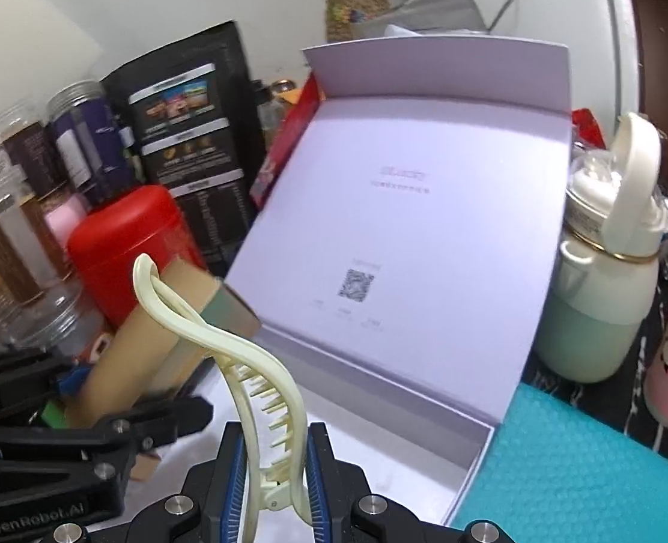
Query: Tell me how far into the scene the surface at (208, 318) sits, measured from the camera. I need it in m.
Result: 0.143 metres.
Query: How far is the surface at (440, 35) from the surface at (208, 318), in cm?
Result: 25.1 centimetres.
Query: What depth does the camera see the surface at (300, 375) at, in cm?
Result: 25.8 centimetres.
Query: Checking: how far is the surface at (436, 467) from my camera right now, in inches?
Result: 7.9 inches.
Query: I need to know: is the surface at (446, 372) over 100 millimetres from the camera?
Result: Yes.
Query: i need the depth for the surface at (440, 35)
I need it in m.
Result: 0.226 metres.
